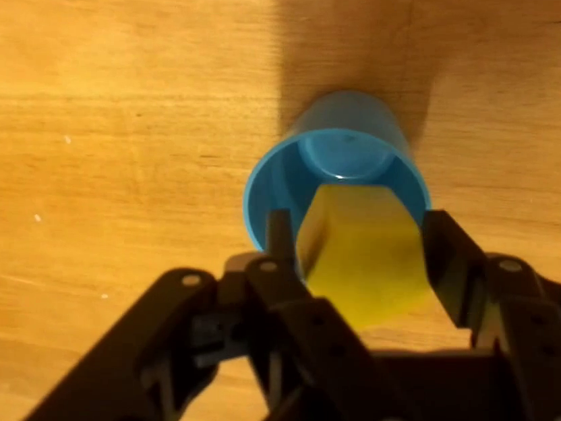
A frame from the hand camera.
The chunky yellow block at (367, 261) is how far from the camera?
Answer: 157 mm
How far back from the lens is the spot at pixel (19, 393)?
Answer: 466 mm
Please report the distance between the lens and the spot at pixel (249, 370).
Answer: 387 mm
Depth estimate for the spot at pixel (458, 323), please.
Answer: 142 mm
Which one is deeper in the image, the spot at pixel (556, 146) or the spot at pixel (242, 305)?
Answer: the spot at pixel (556, 146)
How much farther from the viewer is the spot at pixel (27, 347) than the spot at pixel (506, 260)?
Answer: 298 mm
